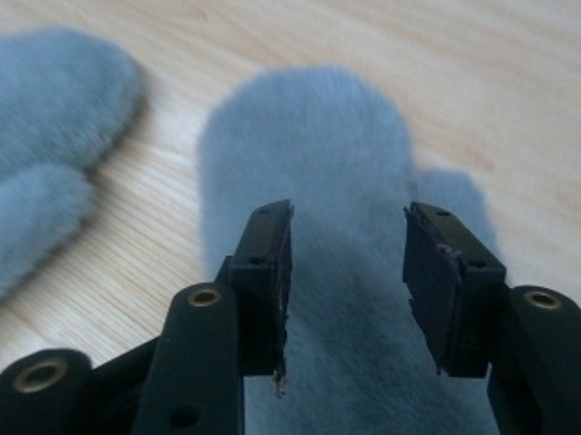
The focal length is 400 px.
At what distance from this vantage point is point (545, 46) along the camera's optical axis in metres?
0.199

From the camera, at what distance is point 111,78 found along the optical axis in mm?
165

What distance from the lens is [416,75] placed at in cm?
19.2

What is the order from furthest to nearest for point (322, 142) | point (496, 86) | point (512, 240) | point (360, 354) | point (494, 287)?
1. point (496, 86)
2. point (512, 240)
3. point (322, 142)
4. point (360, 354)
5. point (494, 287)

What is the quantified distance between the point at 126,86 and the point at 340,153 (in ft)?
0.322

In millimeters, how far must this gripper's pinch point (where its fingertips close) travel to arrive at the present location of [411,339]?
32

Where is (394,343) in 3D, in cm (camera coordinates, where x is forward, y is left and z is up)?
(9.9, -2.7, -3.2)

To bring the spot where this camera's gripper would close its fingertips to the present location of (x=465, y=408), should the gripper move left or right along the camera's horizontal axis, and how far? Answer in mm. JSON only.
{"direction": "right", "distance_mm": 29}

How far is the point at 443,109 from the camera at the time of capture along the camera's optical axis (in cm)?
18.3

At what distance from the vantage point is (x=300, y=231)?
11.7 cm

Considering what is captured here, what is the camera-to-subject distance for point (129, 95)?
0.170m

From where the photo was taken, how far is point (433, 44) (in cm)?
20.0

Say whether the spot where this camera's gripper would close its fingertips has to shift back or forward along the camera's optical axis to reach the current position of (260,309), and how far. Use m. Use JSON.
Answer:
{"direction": "back", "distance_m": 0.044}

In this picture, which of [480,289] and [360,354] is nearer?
[480,289]

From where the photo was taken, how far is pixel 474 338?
67mm

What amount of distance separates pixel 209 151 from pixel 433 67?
0.392ft

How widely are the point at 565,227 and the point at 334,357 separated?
0.400 ft

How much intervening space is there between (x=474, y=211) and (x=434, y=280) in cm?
9.5

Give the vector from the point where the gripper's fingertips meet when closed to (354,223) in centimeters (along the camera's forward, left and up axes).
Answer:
(0.7, -0.5, 0.4)

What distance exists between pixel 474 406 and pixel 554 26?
8.30 inches

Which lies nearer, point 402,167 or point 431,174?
point 402,167

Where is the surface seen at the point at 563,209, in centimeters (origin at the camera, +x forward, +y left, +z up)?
(16.0, -11.5, 0.3)

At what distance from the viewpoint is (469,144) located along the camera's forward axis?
174 mm

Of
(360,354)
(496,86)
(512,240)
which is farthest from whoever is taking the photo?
(496,86)

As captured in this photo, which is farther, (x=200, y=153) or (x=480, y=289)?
(x=200, y=153)

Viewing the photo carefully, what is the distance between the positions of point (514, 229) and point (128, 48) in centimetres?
20.0

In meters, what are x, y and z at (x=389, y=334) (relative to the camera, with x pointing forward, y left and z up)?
(0.100, -0.026, -0.030)
